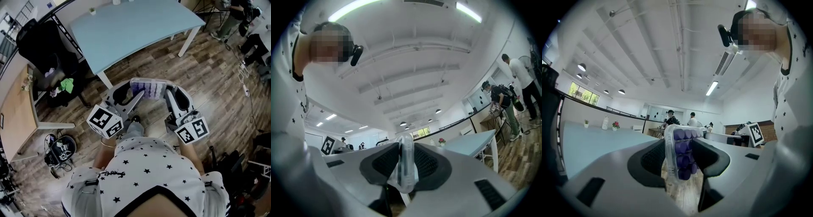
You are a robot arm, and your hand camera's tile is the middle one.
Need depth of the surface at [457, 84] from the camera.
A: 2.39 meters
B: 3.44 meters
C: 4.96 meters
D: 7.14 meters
B
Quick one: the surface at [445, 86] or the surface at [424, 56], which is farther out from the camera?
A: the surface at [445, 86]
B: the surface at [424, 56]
A
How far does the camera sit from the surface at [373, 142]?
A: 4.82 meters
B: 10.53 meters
A
